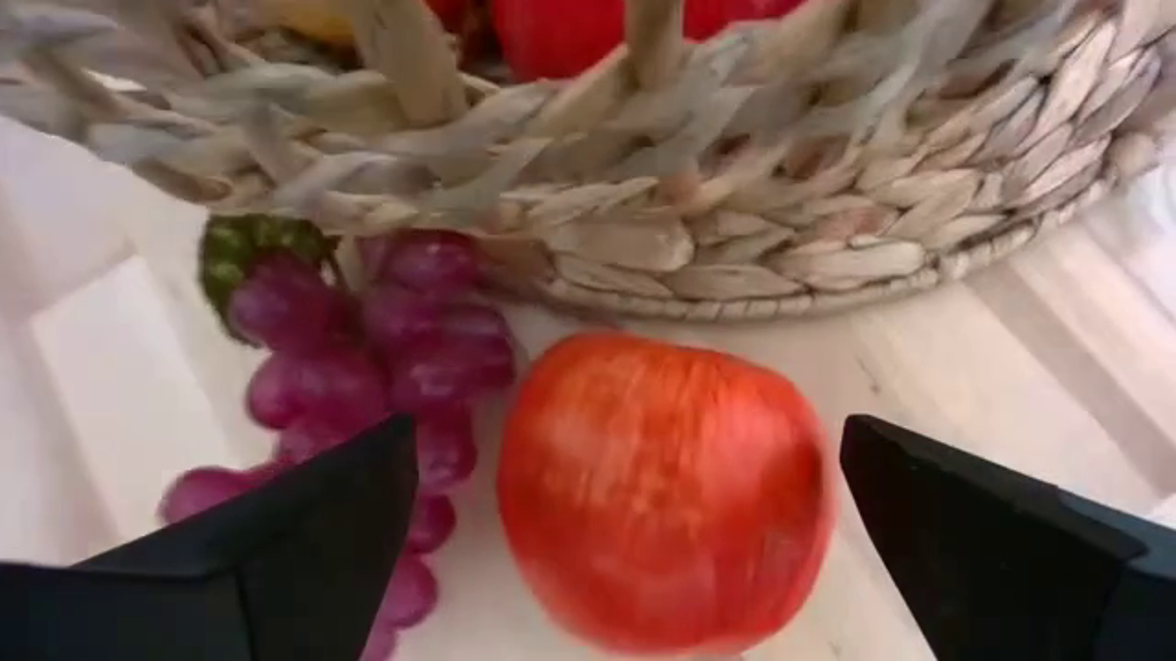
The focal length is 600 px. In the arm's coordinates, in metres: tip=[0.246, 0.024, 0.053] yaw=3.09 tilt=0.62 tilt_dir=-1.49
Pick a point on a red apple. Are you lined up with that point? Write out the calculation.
Red apple: at (660, 485)
Spot straight below the gripper: (641, 435)
Offset right in the picture ≈ 0.003 m
Offset up in the picture ≈ -0.009 m
Picture right, in the arm's axes = (cos(yaw), sin(yaw)) = (cos(3.09), sin(3.09)) = (-0.999, 0.052)
Picture up, in the arm's axes = (-sin(yaw), cos(yaw)) = (-0.052, -0.999)
Move = offset right * picture right + offset up * picture up = 0.003 * (-0.999, 0.052) + (-0.009) * (-0.052, -0.999) = (-0.003, 0.009) m
New position = tip + move = (0.246, 0.024) + (-0.003, 0.009) = (0.243, 0.033) m
Length of the move = sqrt((-0.003)^2 + 0.009^2) = 0.009 m
Lined up (within 0.02 m)? 0.009 < 0.02, so yes
